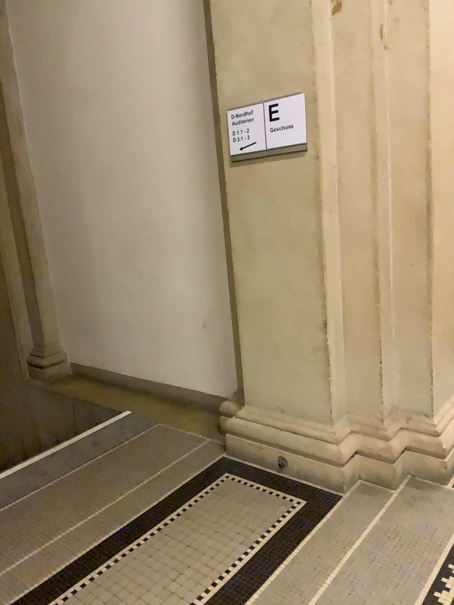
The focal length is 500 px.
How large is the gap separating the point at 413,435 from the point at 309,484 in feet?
1.83

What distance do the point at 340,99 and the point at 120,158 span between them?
1752 mm

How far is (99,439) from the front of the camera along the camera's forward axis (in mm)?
3078

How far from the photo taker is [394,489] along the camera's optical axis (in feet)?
7.45

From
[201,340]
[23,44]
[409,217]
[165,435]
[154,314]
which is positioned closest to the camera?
[409,217]

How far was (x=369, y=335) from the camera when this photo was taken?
238 centimetres

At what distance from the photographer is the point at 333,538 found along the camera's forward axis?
2047mm

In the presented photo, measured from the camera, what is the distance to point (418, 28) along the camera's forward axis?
2.16m

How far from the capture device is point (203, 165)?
9.92 ft

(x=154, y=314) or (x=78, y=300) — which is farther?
(x=78, y=300)

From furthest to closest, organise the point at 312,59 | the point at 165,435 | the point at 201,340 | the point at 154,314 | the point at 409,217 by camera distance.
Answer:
the point at 154,314 → the point at 201,340 → the point at 165,435 → the point at 409,217 → the point at 312,59

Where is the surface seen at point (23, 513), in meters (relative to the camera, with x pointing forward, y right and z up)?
(2.43, -0.98, -1.05)

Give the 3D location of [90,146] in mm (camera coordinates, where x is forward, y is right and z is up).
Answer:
(3641, -987, 1084)

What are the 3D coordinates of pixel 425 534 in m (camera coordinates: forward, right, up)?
(2.03, 0.81, -0.96)

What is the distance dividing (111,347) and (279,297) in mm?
1976

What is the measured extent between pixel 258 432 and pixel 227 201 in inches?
48.1

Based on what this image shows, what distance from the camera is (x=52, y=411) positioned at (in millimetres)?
4332

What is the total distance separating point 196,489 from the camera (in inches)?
98.3

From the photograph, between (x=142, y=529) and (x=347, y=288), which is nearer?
(x=142, y=529)

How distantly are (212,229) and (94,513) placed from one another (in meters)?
1.71

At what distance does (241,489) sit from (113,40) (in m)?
2.85

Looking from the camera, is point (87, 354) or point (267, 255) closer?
point (267, 255)

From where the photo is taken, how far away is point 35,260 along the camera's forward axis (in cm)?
429
